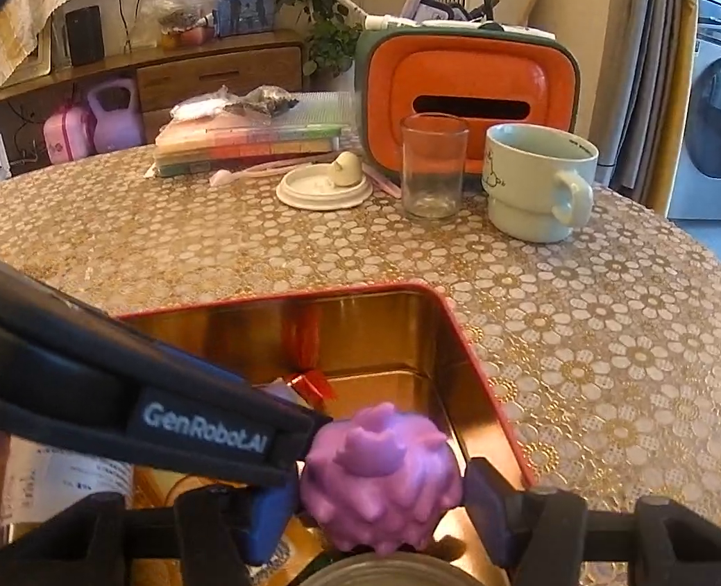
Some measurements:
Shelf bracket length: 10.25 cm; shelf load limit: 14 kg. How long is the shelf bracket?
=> The shelf bracket is 10.25 cm long.
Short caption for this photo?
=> Gripper at work over a tin
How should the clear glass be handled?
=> Gently and upright, since it may break
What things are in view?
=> A gripper, a spiky purple ball, a metal tin, a clear glass, a pale green mug, a white lid, an orange and green box with a slot, and a patterned tablecloth are in view.
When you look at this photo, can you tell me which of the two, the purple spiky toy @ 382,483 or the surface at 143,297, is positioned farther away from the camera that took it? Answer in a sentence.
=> The surface at 143,297 is the more distant one.
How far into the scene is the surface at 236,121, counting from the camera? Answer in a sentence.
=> The surface at 236,121 sits about 483 millimetres away.
